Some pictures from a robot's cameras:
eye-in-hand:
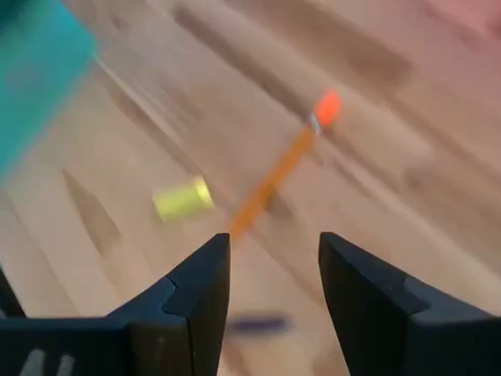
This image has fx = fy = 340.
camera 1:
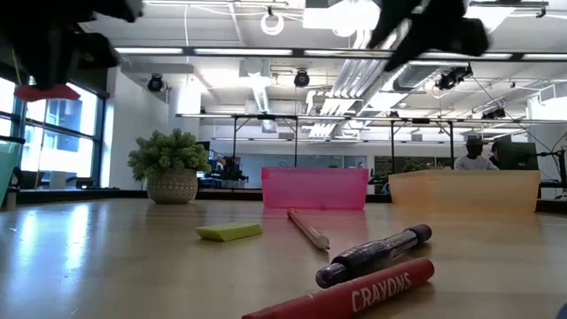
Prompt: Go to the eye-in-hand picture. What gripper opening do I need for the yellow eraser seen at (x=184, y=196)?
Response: approximately 2.8 cm

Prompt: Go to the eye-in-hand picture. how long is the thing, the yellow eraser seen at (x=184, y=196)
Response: approximately 5.2 cm

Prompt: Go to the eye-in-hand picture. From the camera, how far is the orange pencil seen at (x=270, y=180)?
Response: approximately 26.8 cm

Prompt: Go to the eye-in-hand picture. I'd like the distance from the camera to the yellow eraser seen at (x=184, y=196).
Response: approximately 29.0 cm

